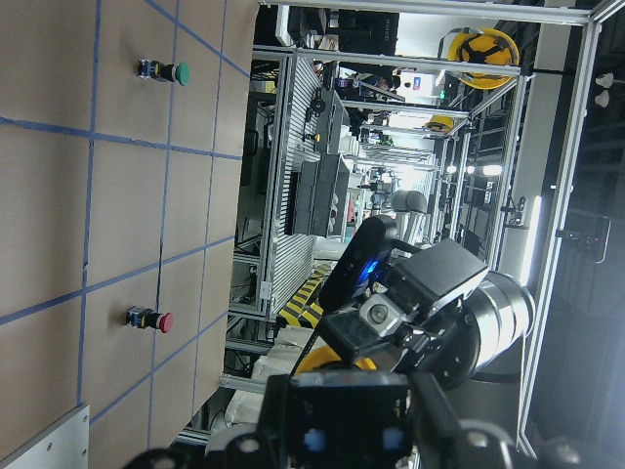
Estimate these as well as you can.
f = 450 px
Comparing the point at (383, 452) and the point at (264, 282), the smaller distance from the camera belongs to the point at (383, 452).
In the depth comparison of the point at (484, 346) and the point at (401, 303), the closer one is the point at (401, 303).
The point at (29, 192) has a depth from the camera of 568mm.
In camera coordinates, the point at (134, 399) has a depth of 909mm.
